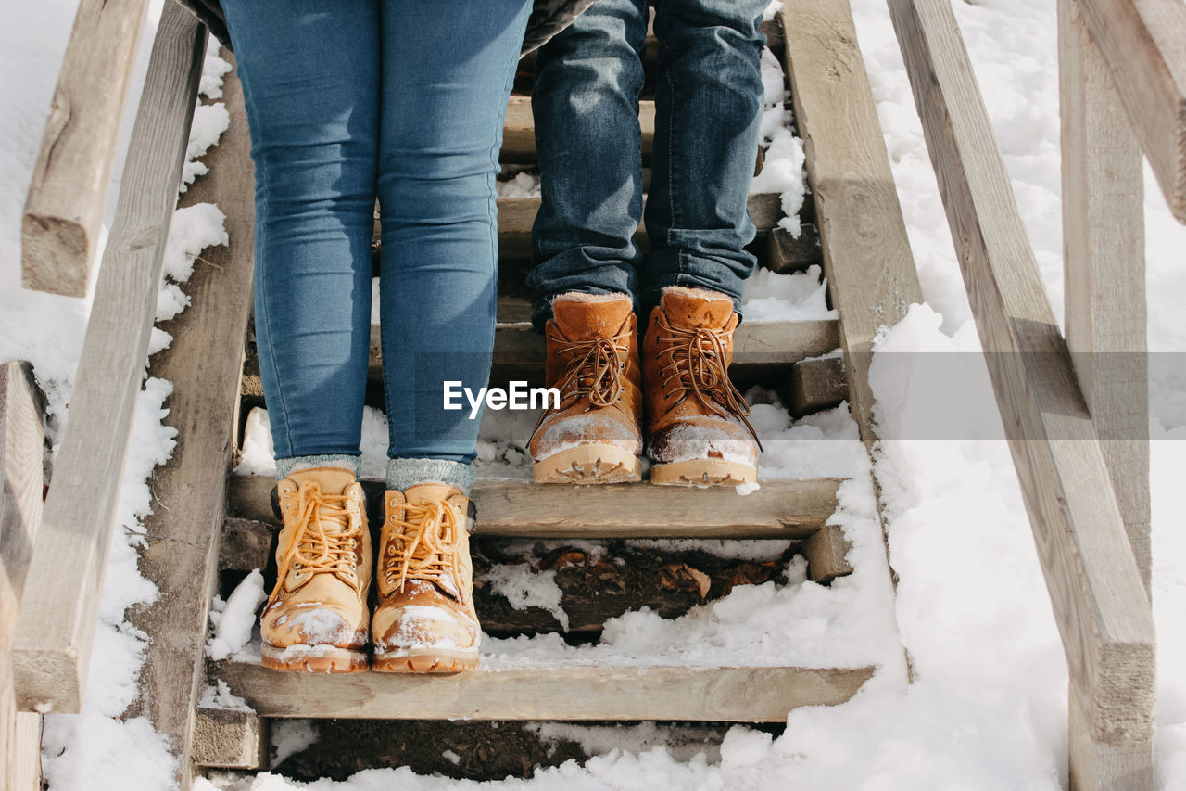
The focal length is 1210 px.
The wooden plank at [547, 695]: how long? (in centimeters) Roughly 73.8 cm.
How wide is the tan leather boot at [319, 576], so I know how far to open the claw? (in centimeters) Roughly 9.9 cm.
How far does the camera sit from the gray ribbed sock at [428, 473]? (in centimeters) Roughly 132.4 cm.
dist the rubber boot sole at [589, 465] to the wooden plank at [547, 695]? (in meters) Roughly 0.261 m.
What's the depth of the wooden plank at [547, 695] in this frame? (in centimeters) Roughly 136.2 cm.
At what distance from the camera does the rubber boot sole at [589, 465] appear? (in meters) Roughly 1.363 m.
